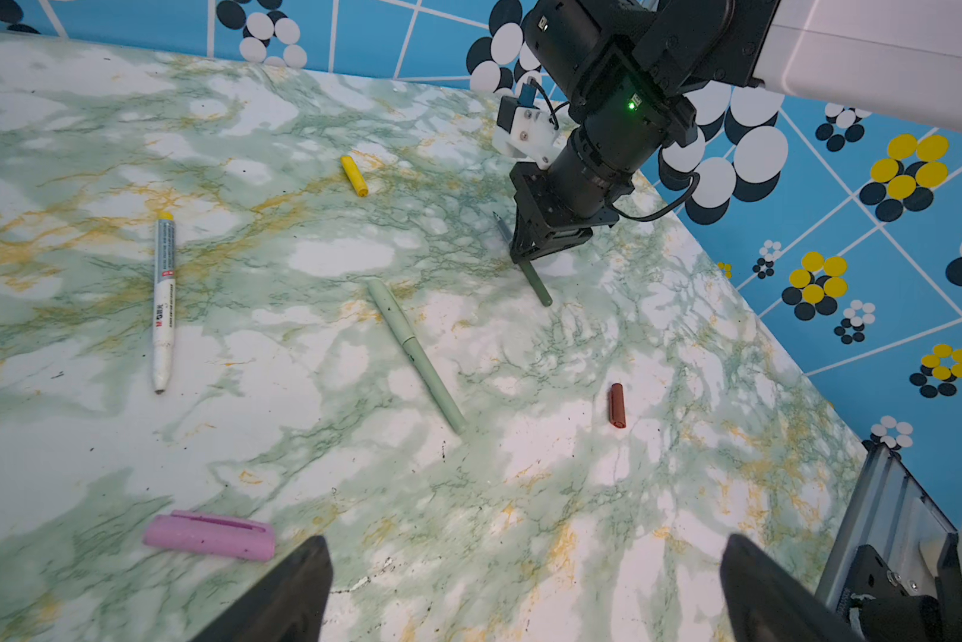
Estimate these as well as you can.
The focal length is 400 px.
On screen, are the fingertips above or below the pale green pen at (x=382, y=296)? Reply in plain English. In the picture, the fingertips are below the pale green pen at (x=382, y=296).
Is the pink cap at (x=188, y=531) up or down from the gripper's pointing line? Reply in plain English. To aim directly at the pink cap at (x=188, y=531), the end effector must shift, in its own frame, down.
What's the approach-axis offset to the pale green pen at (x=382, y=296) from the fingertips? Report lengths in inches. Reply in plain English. Measured along the approach axis, the fingertips are short of the pale green pen at (x=382, y=296) by 9.4 in.
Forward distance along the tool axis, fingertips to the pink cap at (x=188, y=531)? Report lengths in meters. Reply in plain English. Only counting the approach direction, the pink cap at (x=188, y=531) is forward of the fingertip plane by 0.077 m.
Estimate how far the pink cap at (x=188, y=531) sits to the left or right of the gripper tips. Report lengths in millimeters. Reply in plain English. For the fingers to line up with the pink cap at (x=188, y=531), the hand should shift 168 mm to the left.
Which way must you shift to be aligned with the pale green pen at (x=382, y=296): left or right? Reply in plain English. With respect to the fingers, the pale green pen at (x=382, y=296) is located on the left.
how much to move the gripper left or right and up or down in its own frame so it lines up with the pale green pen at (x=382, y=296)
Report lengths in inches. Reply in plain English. To center the pale green pen at (x=382, y=296) on the tool axis, the gripper moves 4.4 in to the left and 1.4 in down.
